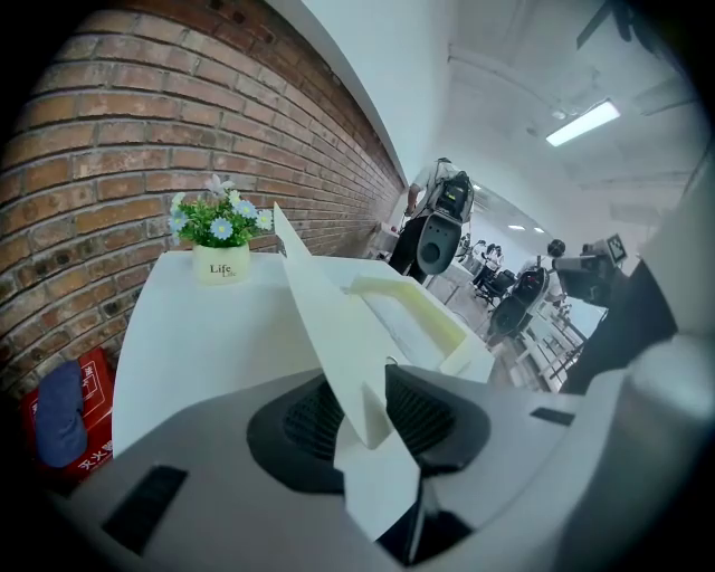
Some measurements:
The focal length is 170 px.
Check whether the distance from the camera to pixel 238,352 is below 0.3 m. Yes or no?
Yes
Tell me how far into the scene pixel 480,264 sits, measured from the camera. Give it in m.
Approximately 4.157 m
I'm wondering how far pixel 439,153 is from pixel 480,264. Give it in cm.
Approximately 322.2 cm
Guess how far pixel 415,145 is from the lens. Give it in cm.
Approximately 143.3 cm
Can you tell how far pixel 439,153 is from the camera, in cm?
Approximately 235.2 cm
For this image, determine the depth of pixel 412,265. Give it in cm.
Approximately 157.4 cm
